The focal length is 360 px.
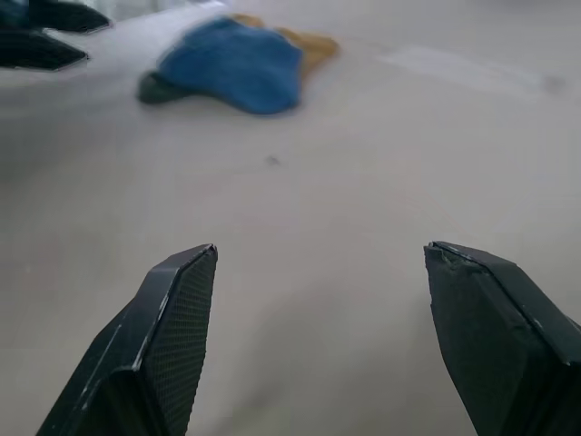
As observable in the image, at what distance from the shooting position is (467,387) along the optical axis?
7.3 cm

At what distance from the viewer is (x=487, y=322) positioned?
68 millimetres

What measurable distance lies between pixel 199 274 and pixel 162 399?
0.030 metres

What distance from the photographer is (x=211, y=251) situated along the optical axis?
99 mm

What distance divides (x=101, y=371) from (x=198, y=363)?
0.027 meters

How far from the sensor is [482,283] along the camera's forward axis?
0.071 m

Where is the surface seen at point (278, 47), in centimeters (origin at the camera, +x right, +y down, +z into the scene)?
(-0.7, -15.6, 32.8)

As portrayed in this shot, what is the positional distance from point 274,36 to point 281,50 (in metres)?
0.023

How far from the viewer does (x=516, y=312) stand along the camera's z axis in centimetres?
6.3

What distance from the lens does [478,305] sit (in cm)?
7.0

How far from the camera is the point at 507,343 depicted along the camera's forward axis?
62 millimetres

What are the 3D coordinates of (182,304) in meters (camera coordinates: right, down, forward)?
(-0.021, 0.018, 0.072)

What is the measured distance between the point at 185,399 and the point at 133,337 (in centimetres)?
2.0

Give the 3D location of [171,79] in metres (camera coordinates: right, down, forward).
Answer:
(-0.105, -0.127, 0.328)

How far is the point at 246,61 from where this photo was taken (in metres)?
0.320

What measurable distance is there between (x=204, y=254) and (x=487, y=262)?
0.215 ft

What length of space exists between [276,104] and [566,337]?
0.852ft

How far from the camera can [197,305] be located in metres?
0.083
